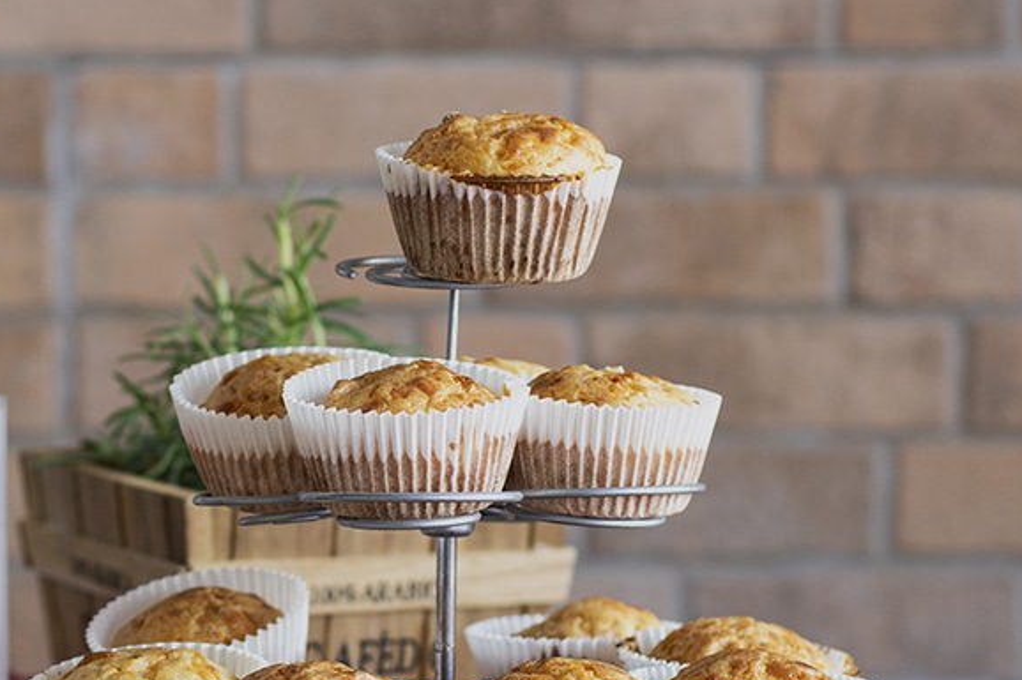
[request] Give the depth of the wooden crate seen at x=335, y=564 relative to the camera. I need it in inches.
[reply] about 37.4 inches
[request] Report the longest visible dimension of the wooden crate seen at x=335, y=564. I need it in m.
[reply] about 0.192 meters
